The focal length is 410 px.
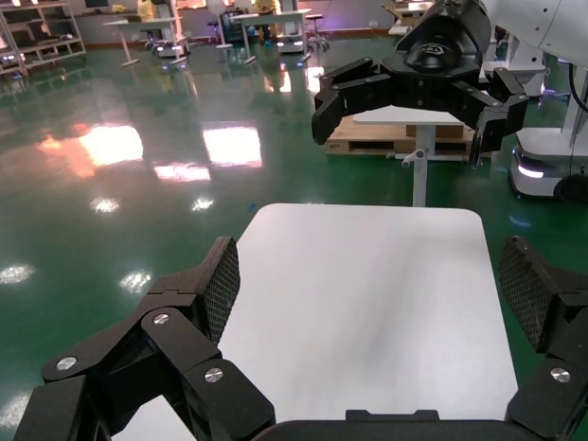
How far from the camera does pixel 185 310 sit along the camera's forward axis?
120mm

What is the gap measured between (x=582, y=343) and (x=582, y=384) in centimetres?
1.5

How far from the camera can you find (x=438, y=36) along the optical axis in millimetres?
322

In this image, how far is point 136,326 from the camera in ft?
0.372

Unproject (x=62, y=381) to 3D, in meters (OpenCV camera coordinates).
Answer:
(-0.049, 0.035, 0.093)

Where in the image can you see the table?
(370,288)

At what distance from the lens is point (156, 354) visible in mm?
105

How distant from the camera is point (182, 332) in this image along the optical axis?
0.344 ft

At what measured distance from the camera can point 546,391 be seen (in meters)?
0.075

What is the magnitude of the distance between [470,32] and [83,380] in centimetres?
34.4

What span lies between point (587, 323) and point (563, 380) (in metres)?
0.024

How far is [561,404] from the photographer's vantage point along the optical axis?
0.235ft

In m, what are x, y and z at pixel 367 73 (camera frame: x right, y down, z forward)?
(0.066, -0.131, 0.364)

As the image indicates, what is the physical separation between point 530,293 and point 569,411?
6.4 cm

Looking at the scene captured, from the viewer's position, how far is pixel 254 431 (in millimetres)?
76
